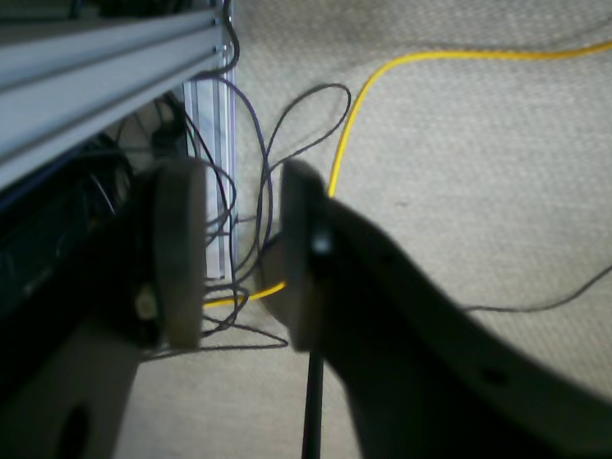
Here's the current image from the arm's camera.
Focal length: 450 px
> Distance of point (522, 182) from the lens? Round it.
Close to 68 cm.
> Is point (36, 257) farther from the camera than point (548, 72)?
no
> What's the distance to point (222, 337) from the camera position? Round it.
Roughly 86 cm.
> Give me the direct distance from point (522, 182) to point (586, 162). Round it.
8 cm or so.
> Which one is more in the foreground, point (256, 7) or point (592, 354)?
Should be point (256, 7).
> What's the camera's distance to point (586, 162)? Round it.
Roughly 66 cm.
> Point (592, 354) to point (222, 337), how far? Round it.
They're about 62 cm apart.
